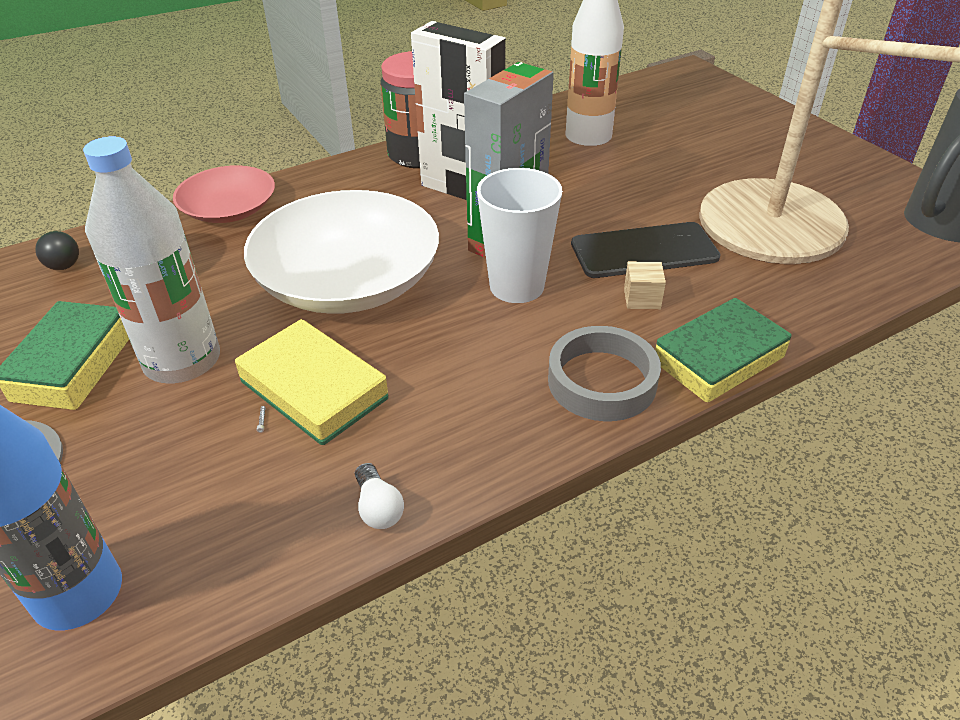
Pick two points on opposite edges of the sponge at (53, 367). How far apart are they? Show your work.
Actual size ≈ 10.6 cm
Edges: (26, 403), (100, 305)
Apparent size = √((100 − 26)² + (403 − 305)²) = 123 px
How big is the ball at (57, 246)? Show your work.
Actual size ≈ 3.8 cm
Edges: (57, 231), (57, 269)
Apparent size = 269 − 231 = 38 px
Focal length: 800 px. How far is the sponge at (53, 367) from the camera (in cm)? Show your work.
Distance = focal length × actual size ÷ apparent size = 800 × 10.6 ÷ 123 = 68.9 cm
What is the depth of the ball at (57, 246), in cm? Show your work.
Distance = focal length × actual size ÷ apparent size = 800 × 3.8 ÷ 38 = 80.0 cm
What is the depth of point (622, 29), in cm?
92.8
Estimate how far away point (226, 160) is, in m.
2.590
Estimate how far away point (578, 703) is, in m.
1.280
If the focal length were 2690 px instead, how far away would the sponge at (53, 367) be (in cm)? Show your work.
Distance = focal length × actual size ÷ apparent size = 2690 × 10.6 ÷ 123 = 231.8 cm
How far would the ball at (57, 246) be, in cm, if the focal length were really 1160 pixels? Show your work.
Distance = focal length × actual size ÷ apparent size = 1160 × 3.8 ÷ 38 = 116.0 cm
